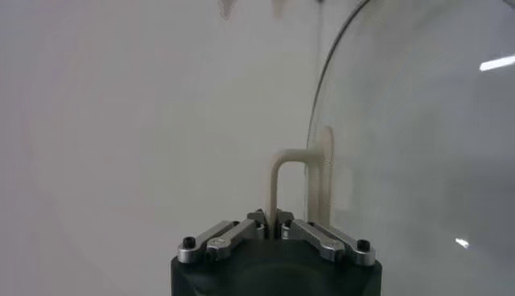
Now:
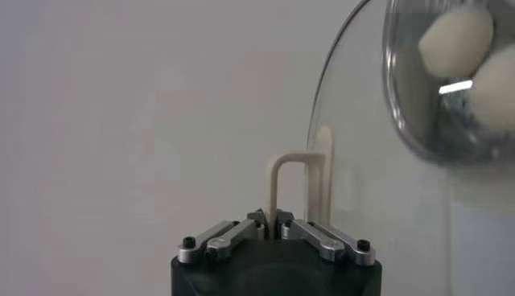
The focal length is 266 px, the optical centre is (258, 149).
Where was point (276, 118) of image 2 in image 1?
[160, 21]
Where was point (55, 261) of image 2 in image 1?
out of view
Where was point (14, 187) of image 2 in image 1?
out of view
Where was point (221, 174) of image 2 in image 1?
[108, 74]
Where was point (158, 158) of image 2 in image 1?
[46, 55]
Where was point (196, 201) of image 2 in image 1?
[84, 99]
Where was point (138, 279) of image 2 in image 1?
[28, 174]
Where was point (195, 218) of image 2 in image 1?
[83, 115]
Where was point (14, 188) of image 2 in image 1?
out of view
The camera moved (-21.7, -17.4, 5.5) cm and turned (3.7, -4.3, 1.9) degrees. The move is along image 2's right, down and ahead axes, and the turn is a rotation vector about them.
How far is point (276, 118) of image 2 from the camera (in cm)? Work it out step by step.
Match in image 1: (160, 21)
Lens distortion: small
Corrected for the turn = (160, 21) rotated by (-3.7, 4.3, -1.9) degrees = (181, 47)
Parallax in x = 181 − 276 = -95 px
Pixels from centre = 181 − 258 = -77 px
Depth = (focal length × move right − pixels from centre × move ahead) / parallax = (266 × (-21.7) − (-77) × 5.5) / (-95) = (-5772.2 − (-423.5)) / (-95) = -5348.7 / (-95) = 56.3 cm
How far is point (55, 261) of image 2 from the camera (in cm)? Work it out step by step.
Match in image 1: out of view, so can't triangulate
Estimated depth ≈ 59.4 cm
